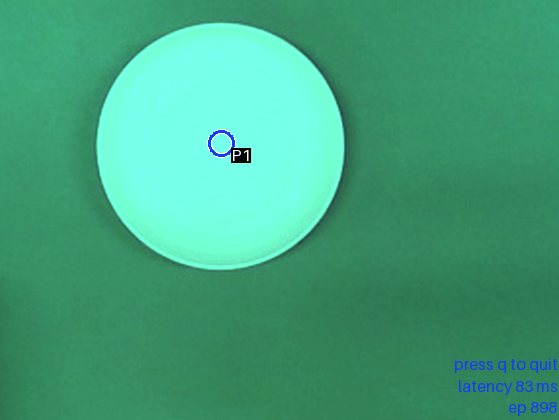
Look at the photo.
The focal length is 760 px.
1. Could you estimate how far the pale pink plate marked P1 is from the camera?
The distance between the lens and the pale pink plate marked P1 is 63.4 cm.
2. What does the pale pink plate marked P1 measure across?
The pale pink plate marked P1 is approximately 20.4 cm in width.
